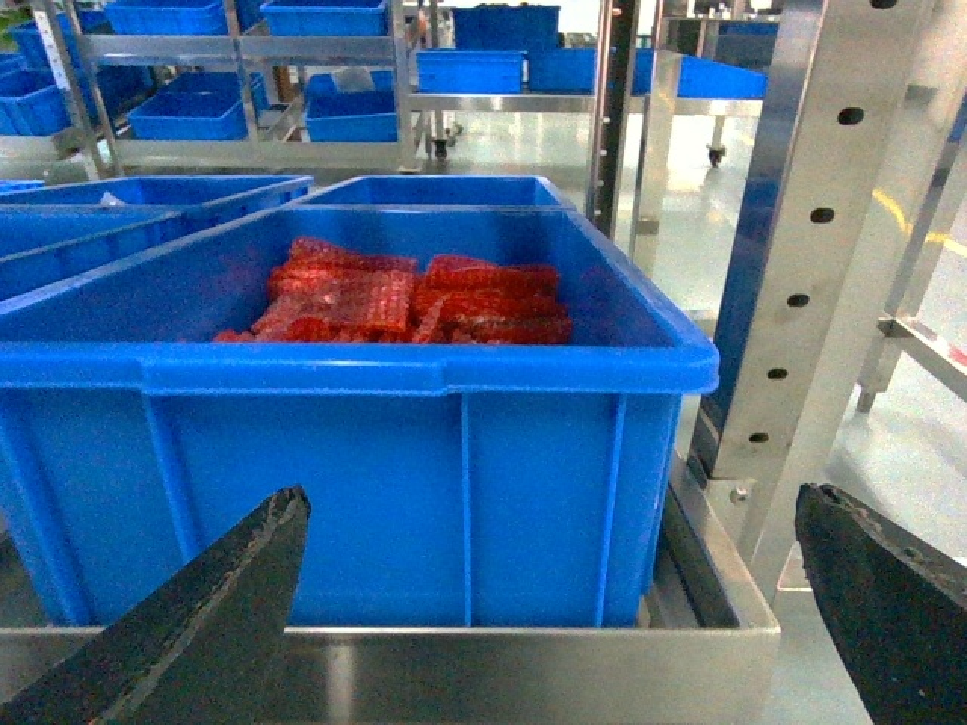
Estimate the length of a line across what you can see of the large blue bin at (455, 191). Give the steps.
Actual span ≈ 34.1 cm
Opposite edges: (325, 189), (561, 193)
Span in pixels = √((561 − 325)² + (193 − 189)²) = 236 px
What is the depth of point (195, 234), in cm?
51.2
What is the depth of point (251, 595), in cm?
8.0
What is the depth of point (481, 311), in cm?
59.0
